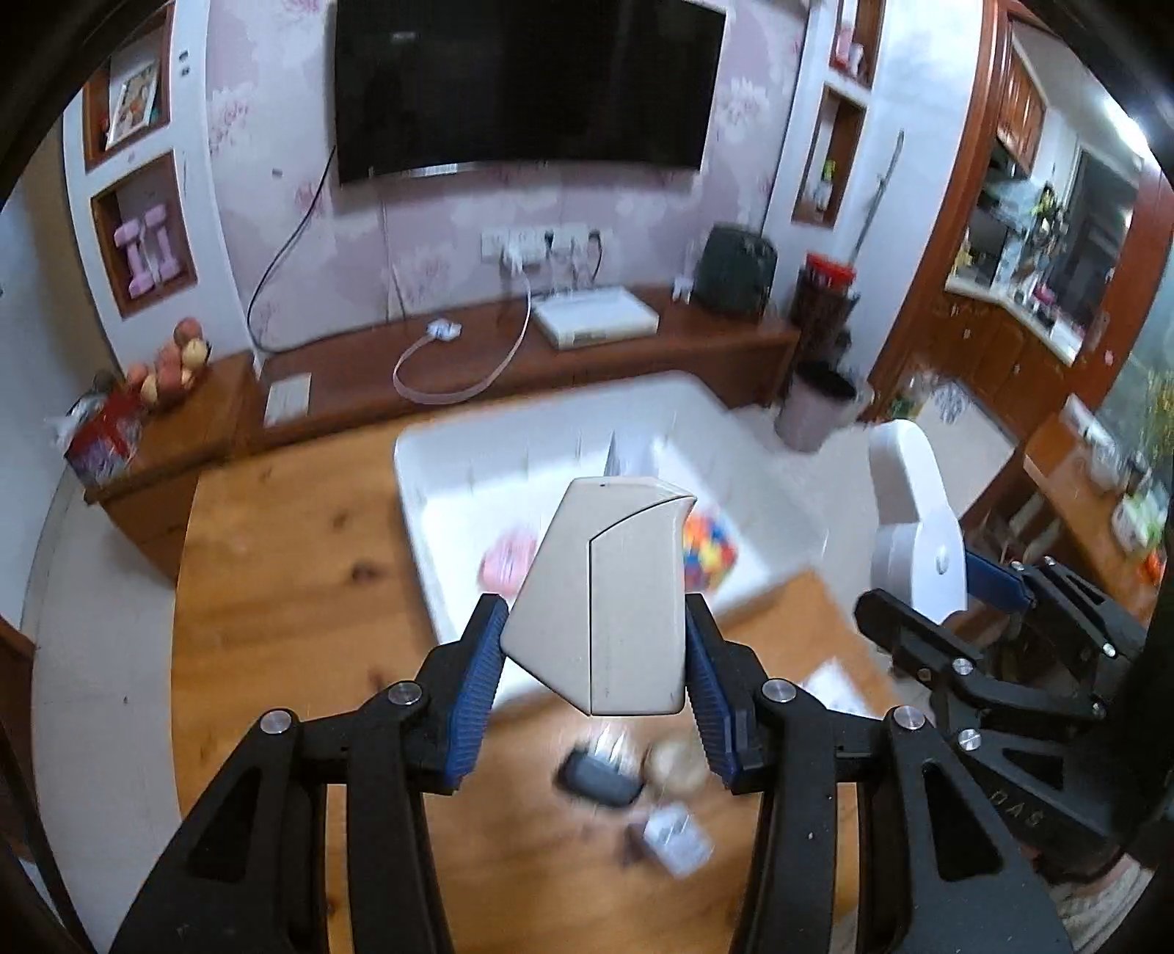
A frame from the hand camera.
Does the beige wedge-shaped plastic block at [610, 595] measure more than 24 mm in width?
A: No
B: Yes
B
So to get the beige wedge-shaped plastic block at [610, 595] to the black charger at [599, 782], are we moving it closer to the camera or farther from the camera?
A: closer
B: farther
B
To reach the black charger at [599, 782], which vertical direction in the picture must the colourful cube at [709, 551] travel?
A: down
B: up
A
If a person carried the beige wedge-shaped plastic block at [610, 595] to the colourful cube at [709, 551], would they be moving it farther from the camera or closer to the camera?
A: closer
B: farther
B
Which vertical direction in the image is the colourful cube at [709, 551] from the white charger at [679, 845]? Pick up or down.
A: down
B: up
B
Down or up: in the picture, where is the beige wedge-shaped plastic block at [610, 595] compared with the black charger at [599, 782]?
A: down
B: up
B
